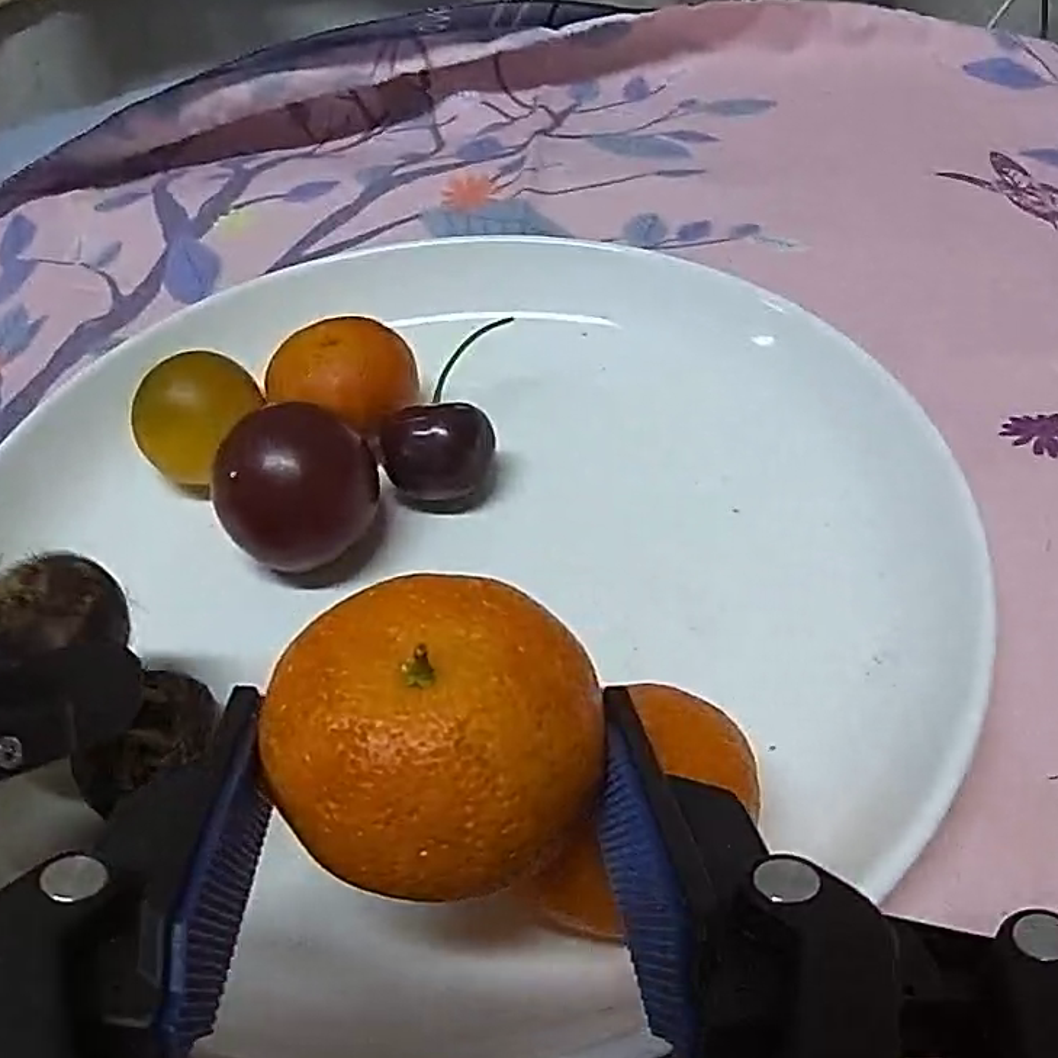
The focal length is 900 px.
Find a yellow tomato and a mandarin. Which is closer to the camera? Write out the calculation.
Yellow tomato: at (193, 412), depth ≈ 23.6 cm
Mandarin: at (430, 753), depth ≈ 9.4 cm
Comparison: 9.4 < 23.6
Closer to the camera: mandarin
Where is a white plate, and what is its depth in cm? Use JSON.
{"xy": [836, 514], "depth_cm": 20.5}
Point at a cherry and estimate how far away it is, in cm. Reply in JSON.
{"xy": [437, 456], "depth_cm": 22.5}
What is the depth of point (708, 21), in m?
0.464
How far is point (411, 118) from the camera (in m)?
0.483
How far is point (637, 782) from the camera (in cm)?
9.3
